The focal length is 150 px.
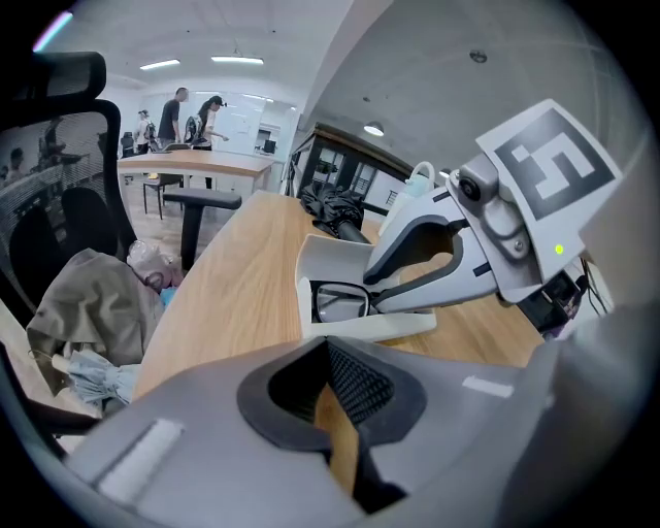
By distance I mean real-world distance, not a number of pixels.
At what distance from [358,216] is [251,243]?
19.1 cm

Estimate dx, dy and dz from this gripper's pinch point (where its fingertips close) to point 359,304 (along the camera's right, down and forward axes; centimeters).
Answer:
(2.8, -0.6, 4.3)

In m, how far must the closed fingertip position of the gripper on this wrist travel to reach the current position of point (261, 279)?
0.089

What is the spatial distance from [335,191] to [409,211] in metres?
0.268

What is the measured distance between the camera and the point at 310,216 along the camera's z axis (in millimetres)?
350

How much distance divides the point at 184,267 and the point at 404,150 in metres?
6.568

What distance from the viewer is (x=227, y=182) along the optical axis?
67.4 cm

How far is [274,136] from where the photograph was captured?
4031 millimetres

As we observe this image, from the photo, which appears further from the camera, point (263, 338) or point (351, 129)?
point (351, 129)

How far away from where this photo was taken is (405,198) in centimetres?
32.2

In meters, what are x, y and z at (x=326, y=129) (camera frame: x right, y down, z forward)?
(0.006, -0.444, 0.440)

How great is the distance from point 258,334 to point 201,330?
4.3 centimetres

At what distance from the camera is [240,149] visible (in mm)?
3695

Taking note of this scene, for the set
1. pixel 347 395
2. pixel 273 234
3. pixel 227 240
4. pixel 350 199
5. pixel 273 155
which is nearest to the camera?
pixel 347 395

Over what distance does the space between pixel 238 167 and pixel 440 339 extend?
0.941 m

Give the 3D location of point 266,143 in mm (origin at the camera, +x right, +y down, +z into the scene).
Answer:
(-1856, -3685, 4122)

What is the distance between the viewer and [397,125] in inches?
146.84

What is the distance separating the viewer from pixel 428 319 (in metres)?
0.156

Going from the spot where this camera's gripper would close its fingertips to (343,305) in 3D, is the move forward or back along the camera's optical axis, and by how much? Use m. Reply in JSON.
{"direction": "forward", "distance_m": 0.038}

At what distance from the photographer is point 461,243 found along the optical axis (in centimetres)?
8.5

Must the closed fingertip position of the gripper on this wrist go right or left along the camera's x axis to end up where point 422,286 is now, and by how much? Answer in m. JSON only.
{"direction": "right", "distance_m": 0.064}

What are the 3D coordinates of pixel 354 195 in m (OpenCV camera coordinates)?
(0.061, -0.130, 0.301)

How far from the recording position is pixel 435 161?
4.158 metres

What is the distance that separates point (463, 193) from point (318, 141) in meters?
0.553

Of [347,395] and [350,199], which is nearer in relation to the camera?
[347,395]

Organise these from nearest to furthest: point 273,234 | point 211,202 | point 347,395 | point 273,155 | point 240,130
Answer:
point 347,395, point 273,234, point 211,202, point 240,130, point 273,155
